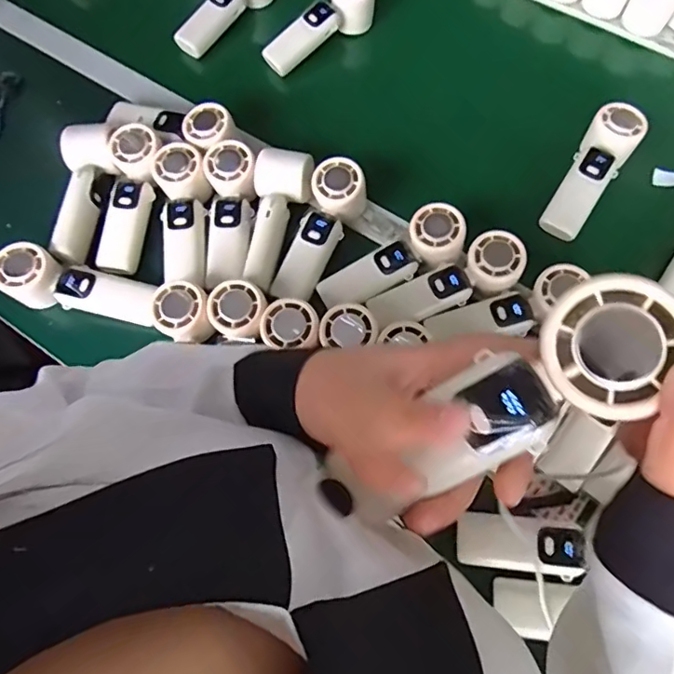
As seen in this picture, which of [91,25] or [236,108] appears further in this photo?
[91,25]

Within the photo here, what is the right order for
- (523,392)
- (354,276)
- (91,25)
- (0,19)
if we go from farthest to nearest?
(91,25)
(0,19)
(354,276)
(523,392)

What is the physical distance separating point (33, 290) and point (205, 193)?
0.202 meters

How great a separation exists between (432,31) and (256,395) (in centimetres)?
75.8

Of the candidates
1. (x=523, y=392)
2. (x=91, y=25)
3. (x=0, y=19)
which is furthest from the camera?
(x=91, y=25)

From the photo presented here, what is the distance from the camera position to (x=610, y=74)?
74.5cm

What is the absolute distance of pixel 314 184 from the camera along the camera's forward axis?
1.888 feet

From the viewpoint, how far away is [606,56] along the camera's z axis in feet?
2.410

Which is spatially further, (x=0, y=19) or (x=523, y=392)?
(x=0, y=19)

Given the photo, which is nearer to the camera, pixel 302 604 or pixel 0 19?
pixel 302 604

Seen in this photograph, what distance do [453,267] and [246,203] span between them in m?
0.238

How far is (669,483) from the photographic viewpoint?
196 millimetres

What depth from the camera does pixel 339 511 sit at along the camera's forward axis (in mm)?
245

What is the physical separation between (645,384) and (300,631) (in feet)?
0.500

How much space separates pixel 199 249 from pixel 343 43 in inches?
15.06

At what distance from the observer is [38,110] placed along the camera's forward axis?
0.708 m

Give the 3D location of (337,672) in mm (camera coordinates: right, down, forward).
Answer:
(0, 108, 180)

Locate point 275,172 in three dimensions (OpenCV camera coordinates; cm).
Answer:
(-6.7, -18.0, 58.4)

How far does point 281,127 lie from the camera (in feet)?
2.280

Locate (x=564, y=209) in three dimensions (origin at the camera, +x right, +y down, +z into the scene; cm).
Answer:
(25.5, -14.3, 58.7)

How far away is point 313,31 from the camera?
671 mm

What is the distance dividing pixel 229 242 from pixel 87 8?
52.8cm

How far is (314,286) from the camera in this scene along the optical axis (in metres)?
0.571
